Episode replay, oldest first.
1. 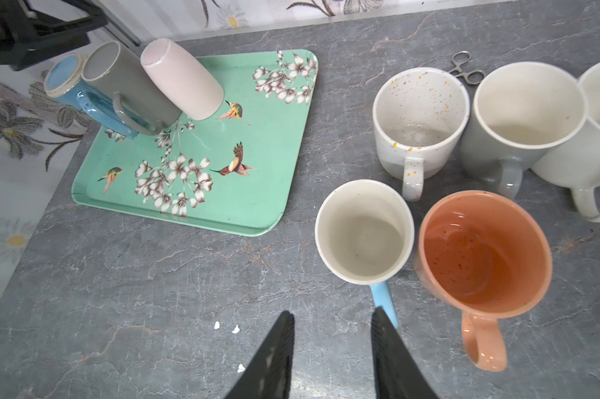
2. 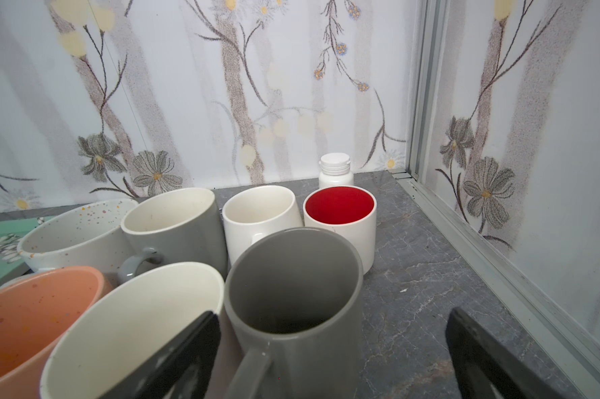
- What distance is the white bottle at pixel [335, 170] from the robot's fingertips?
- 22.1 centimeters.
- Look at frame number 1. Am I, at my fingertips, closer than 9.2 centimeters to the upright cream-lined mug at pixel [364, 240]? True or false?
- False.
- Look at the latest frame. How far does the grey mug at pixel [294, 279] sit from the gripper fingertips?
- 9.3 centimeters.
